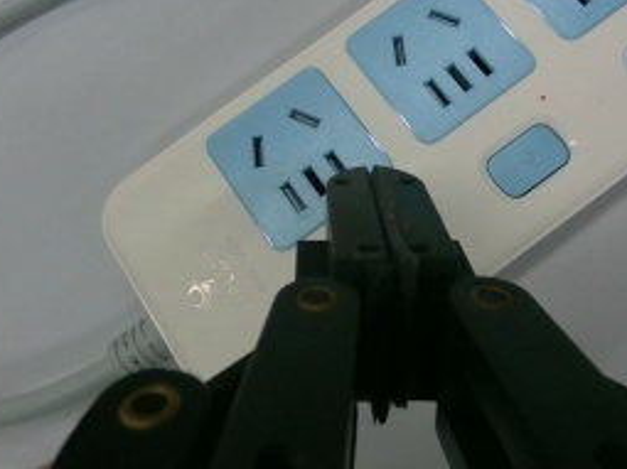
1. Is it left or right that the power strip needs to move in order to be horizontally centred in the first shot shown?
left
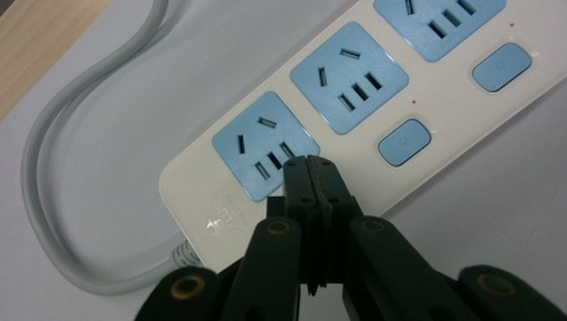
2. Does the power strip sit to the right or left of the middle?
right
